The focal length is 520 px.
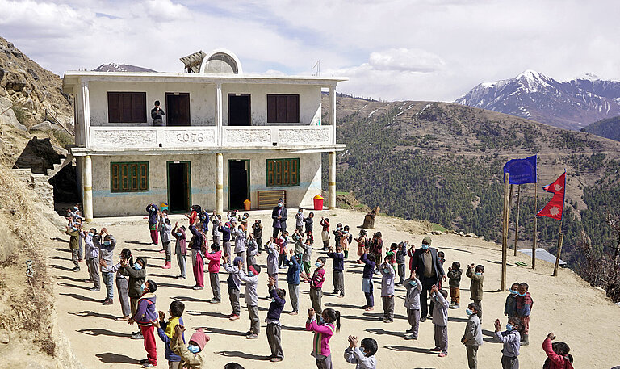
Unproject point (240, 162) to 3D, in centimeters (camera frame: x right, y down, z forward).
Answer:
(-349, -109, 2616)

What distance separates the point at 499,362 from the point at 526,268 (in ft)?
32.7

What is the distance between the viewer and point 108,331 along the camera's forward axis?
10.4 meters

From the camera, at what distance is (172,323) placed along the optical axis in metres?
7.75

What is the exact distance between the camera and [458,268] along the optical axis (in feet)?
40.5

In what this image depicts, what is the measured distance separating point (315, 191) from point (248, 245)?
1391cm

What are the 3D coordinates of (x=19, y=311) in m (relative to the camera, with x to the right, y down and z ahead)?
(-4.15, 1.81, 7.49)

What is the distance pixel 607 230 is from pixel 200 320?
56355 millimetres

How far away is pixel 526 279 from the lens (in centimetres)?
1761

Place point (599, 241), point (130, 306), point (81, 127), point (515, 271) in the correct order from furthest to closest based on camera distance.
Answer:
point (599, 241)
point (81, 127)
point (515, 271)
point (130, 306)

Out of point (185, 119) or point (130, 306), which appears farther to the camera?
point (185, 119)

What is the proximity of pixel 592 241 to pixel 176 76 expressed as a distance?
1885 inches

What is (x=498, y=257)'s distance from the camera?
2102 centimetres

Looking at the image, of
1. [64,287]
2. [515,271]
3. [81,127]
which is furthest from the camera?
[81,127]

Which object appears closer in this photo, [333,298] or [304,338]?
[304,338]

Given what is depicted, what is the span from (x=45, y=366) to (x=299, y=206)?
791 inches

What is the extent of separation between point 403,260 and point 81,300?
8.53m

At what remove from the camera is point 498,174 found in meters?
70.1

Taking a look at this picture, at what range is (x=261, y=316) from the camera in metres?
12.2

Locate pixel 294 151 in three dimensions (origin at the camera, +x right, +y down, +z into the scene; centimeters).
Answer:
(-74, -155, 2448)

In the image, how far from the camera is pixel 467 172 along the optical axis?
235 ft

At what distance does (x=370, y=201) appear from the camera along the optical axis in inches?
2712

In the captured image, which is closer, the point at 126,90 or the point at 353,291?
the point at 353,291
